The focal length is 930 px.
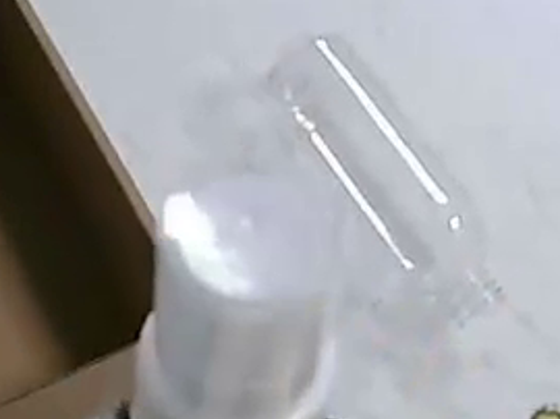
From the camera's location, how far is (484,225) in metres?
0.344

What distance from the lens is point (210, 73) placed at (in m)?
0.358

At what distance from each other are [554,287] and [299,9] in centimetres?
14.7

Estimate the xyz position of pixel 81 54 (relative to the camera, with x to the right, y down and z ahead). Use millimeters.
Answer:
(-76, -59, 358)

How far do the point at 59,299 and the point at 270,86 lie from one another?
4.55 inches

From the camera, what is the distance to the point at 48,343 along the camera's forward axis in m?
0.305

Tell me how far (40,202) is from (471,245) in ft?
0.508

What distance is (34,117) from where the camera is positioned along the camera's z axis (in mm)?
336

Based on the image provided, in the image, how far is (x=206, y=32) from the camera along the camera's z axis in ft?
1.211

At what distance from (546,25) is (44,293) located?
0.762 ft

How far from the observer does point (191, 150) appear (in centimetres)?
34.0

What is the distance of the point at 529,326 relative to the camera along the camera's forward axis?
0.326m

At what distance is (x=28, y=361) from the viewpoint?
30.1 centimetres

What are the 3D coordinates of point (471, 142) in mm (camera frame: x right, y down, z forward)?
(72, -25, 362)

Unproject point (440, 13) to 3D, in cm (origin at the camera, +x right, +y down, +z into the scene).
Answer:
(6.5, -8.0, 39.4)

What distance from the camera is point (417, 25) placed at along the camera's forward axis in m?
0.388
